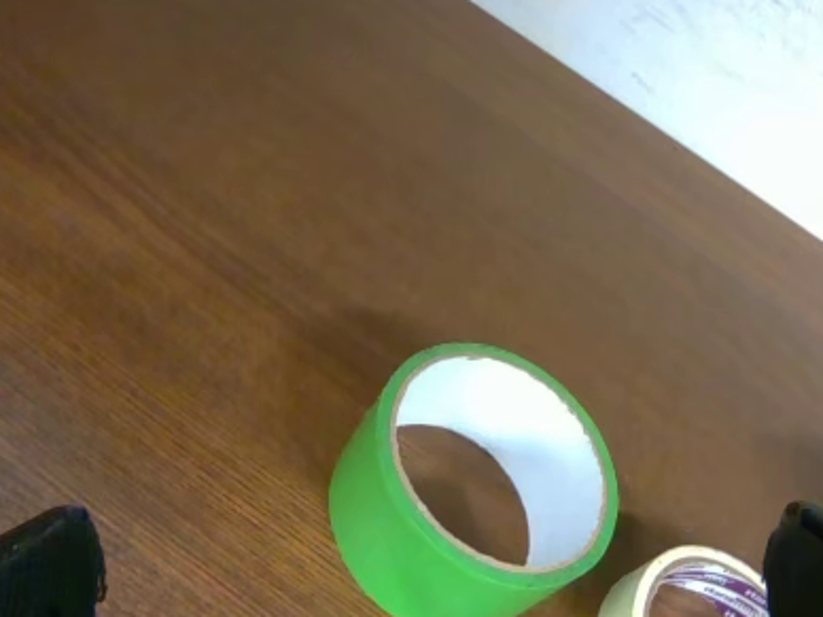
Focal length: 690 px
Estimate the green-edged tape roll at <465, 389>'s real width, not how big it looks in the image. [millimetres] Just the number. 97
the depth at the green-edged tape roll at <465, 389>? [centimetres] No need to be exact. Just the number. 26
